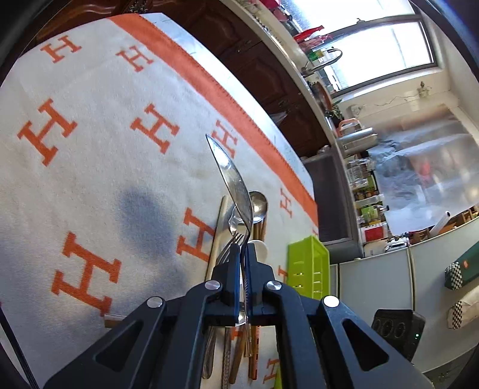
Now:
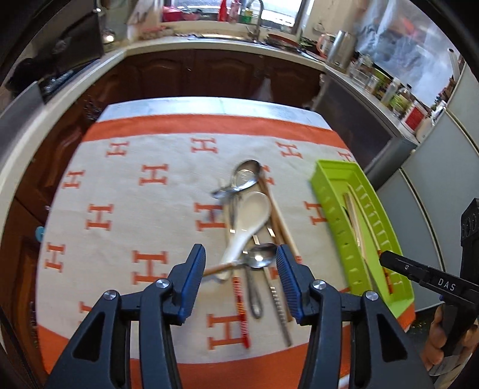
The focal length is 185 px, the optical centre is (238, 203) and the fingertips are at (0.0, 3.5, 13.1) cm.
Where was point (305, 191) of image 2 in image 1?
[282, 255]
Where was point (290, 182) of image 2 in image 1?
[276, 238]
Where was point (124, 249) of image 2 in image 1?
[54, 218]
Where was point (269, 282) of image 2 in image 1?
[227, 345]
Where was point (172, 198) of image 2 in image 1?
[163, 181]
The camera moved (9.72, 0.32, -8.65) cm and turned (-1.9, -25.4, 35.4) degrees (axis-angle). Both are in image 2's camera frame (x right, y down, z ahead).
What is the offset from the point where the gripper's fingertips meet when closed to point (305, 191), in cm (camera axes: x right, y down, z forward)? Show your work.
In image 1: (282, 255)
Lens distortion: small
With the camera's turn undone = (282, 255) rotated by (1.9, 25.4, -35.4) degrees = (410, 188)
Disparity in x = 410 - 305 = 105 px
Pixels from centre = 410 - 238 = 172 px
Depth = (focal length * move right - pixels from centre * move ahead) / disparity = (185 * 9.72 - 172 * (-8.65)) / 105 = (1798.2 - (-1487.8)) / 105 = 3286 / 105 = 31.3 cm
Right of the camera: about 11.9 cm
Down from the camera: about -2.1 cm
Offset = (right, down, depth) - fingertips = (11.9, -2.1, 31.3) - (0.0, 3.5, 13.1) = (11.9, -5.6, 18.2) cm
Would the fingertips close on that exact spot? no
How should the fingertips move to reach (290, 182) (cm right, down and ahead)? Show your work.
In image 1: (276, 238)
Lens distortion: small
With the camera's turn undone = (276, 238) rotated by (1.9, 25.4, -35.4) degrees = (387, 175)
Disparity in x = 387 - 290 = 97 px
Pixels from centre = 387 - 238 = 149 px
Depth = (focal length * move right - pixels from centre * move ahead) / disparity = (185 * 9.72 - 149 * (-8.65)) / 97 = (1798.2 - (-1288.85)) / 97 = 3087.05 / 97 = 31.8 cm
Right of the camera: about 9.3 cm
Down from the camera: about -3.6 cm
Offset = (right, down, depth) - fingertips = (9.3, -3.6, 31.8) - (0.0, 3.5, 13.1) = (9.3, -7.1, 18.7) cm
Would the fingertips close on that exact spot? no
